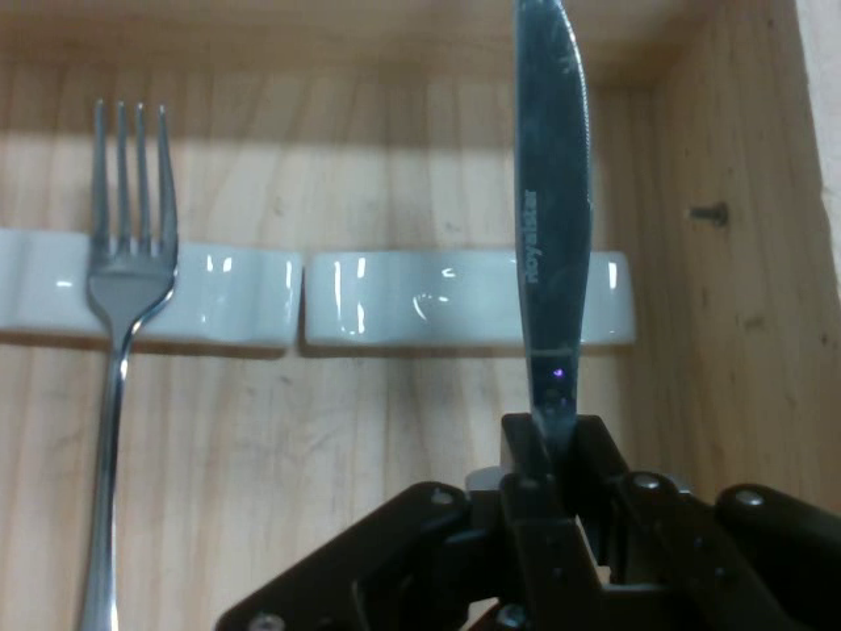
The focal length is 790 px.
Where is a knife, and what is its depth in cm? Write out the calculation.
Pixel: (553, 121)
Edges: (517, 232), (590, 232)
Size in pixels = 590 - 517 = 73 px
True size ≈ 1.5 cm
Depth = focal length * true size / size in pixels = 790 * 1.5 / 73 = 16.2 cm
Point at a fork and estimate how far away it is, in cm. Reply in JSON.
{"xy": [129, 275], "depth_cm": 25.6}
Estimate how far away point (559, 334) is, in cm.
17.2
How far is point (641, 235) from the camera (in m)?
0.295
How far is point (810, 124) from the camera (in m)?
0.212
